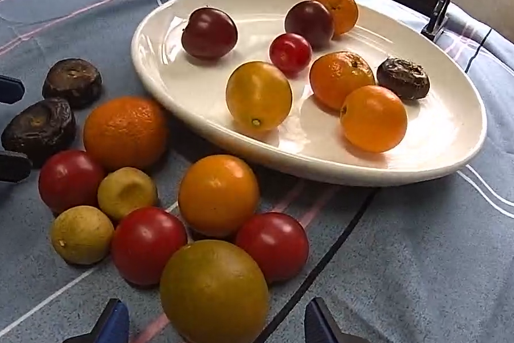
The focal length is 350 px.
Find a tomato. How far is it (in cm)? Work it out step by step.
Pixel: (274, 240)
Endpoints: (253, 216), (300, 271)
Size in pixels = √((300 - 253)² + (271 - 216)²) = 72 px
Real size ≈ 2.9 cm
Depth = focal length · real size / size in pixels = 350 · 2.9 / 72 = 14.1 cm
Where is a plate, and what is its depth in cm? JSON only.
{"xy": [446, 125], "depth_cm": 20.5}
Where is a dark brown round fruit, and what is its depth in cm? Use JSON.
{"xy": [74, 79], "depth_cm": 20.5}
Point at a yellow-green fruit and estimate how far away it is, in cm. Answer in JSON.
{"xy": [80, 232], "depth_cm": 13.4}
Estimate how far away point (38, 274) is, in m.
0.141
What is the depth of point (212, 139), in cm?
15.9
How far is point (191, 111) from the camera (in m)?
0.159
